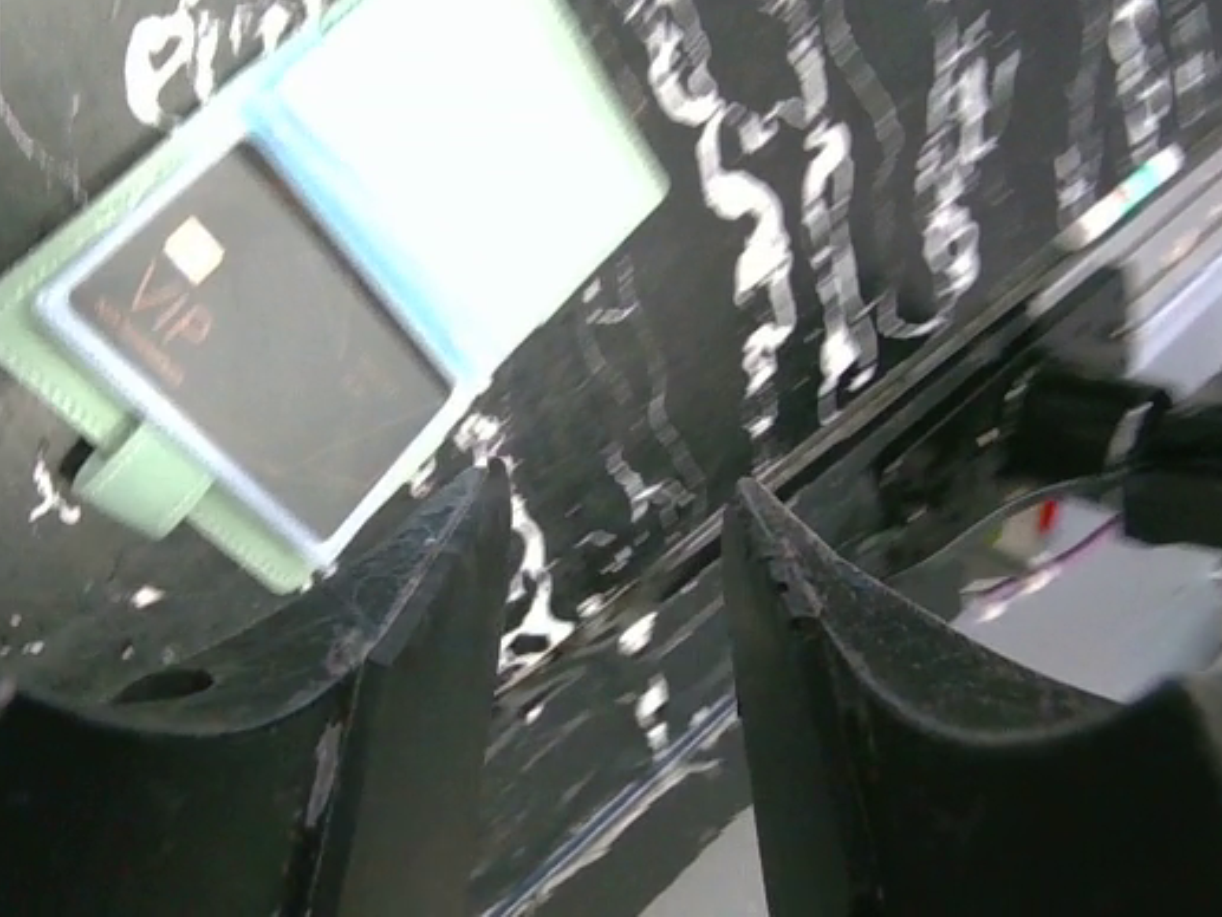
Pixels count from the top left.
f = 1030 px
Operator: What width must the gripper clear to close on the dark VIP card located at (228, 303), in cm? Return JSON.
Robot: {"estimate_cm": 5.2}
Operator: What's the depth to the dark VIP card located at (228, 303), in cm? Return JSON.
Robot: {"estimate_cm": 22.8}
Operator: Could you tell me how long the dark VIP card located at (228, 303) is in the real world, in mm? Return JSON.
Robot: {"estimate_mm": 84}
